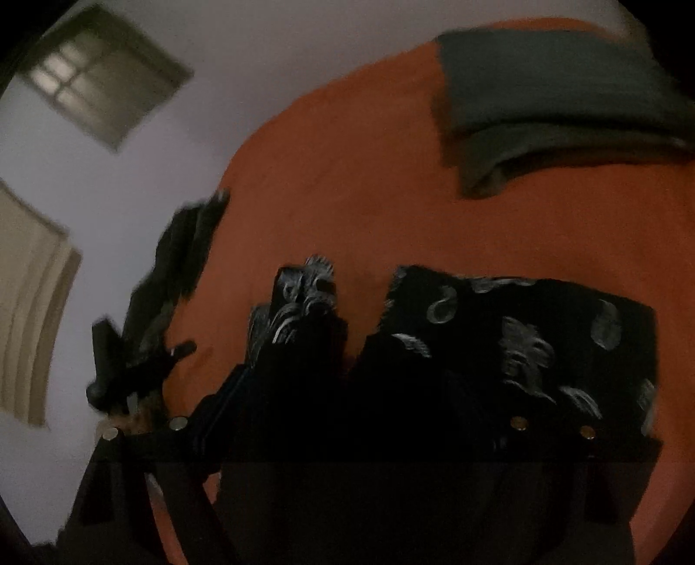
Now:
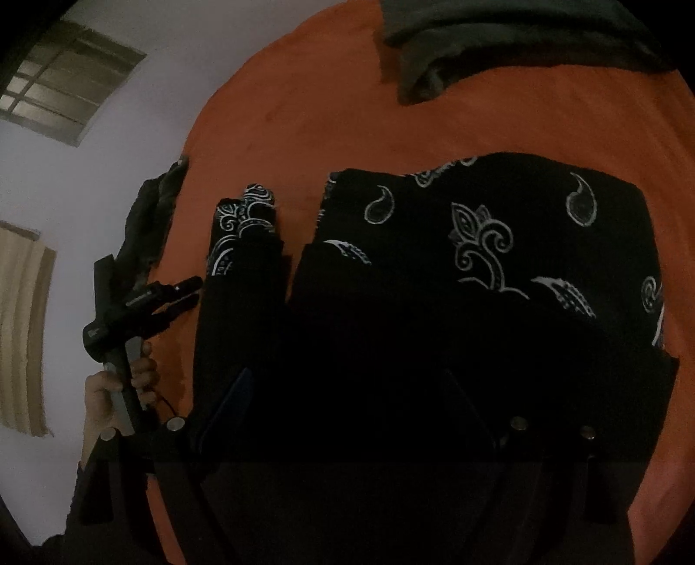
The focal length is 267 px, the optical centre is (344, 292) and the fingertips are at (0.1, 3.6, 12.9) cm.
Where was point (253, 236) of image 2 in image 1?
[316, 310]
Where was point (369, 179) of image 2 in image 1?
[434, 278]
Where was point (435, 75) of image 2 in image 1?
[498, 173]
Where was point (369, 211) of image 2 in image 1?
[433, 309]
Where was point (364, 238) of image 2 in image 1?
[427, 335]
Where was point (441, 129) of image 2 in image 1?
[498, 230]
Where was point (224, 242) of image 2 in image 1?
[288, 310]
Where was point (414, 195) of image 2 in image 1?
[474, 302]
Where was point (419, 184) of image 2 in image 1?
[475, 289]
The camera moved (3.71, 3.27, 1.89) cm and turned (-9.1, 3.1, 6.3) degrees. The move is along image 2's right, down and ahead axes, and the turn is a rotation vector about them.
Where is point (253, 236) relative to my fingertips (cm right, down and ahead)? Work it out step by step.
In image 1: (316, 310)
Lens distortion: too large to triangulate
Depth by eye ≈ 20.6 cm
Right of the camera ≈ -7.5 cm
Down from the camera ≈ -4.6 cm
From the fingertips = (right, down, depth) − fingertips = (-7.5, -4.6, 20.6) − (0.1, 3.6, 12.9) = (-7.6, -8.2, 7.7) cm
Between the fingers? no
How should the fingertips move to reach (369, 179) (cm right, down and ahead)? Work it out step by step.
In image 1: (434, 278)
Lens distortion: too large to triangulate
Depth by eye ≈ 17.2 cm
Right of the camera ≈ 1.7 cm
Down from the camera ≈ -7.7 cm
From the fingertips = (right, down, depth) − fingertips = (1.7, -7.7, 17.2) − (0.1, 3.6, 12.9) = (1.6, -11.3, 4.3) cm
Between the fingers? no
